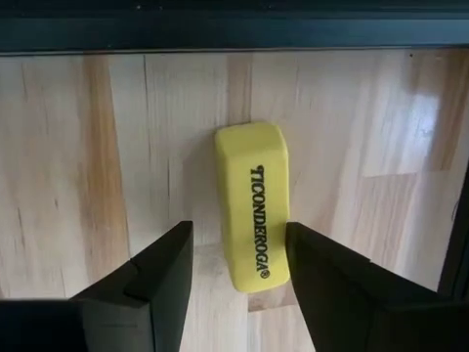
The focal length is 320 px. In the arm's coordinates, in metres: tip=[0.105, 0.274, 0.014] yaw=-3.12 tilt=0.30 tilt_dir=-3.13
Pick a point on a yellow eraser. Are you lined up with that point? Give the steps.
Yellow eraser: at (252, 209)
Going straight down, the gripper lands at: (240, 233)
Offset right in the image ~ 0.004 m
Offset up in the image ~ 0.010 m
Image right, in the arm's axes = (cos(yaw), sin(yaw)) = (cos(-3.12), sin(-3.12)) = (-1.000, -0.022)
Image up, in the arm's axes = (-sin(yaw), cos(yaw)) = (0.022, -1.000)
Move = offset right * image right + offset up * image up = 0.004 * (-1.000, -0.022) + 0.010 * (0.022, -1.000) = (-0.004, -0.010) m
Target = tip + move = (0.105, 0.274) + (-0.004, -0.010) = (0.101, 0.264) m
Distance to move = sqrt((-0.004)**2 + (-0.010)**2) = 0.011 m
Lined up (within 0.02 m)? 0.011 < 0.02, so yes
